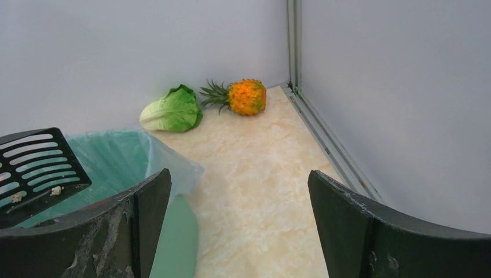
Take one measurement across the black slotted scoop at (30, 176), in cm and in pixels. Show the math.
Real size ≈ 9.8 cm
Endpoints: (8, 134), (47, 208)
Size in pixels = sqrt((47 - 8)^2 + (208 - 134)^2) = 84 px
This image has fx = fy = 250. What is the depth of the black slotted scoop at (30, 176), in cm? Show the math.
Distance = focal length * real size / size in pixels = 250 * 9.8 / 84 = 29.2 cm
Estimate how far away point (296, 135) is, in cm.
66.3
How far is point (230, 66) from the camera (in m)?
0.739
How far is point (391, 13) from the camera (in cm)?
38.0
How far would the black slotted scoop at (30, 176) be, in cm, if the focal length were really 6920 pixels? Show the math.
Distance = focal length * real size / size in pixels = 6920 * 9.8 / 84 = 807.3 cm
